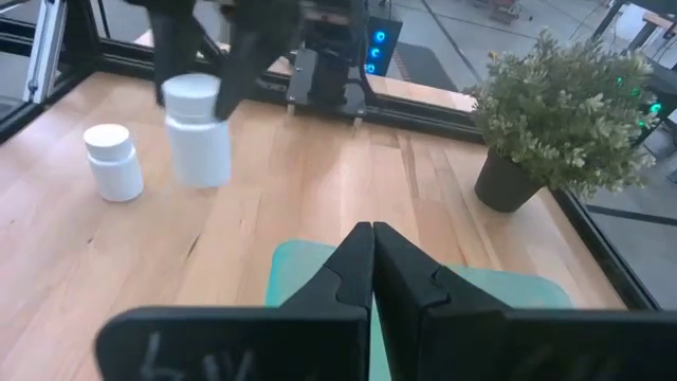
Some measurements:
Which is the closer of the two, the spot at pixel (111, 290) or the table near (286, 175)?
the spot at pixel (111, 290)
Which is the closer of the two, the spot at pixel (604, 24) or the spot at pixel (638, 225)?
the spot at pixel (638, 225)
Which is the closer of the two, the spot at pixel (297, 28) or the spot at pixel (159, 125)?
the spot at pixel (297, 28)
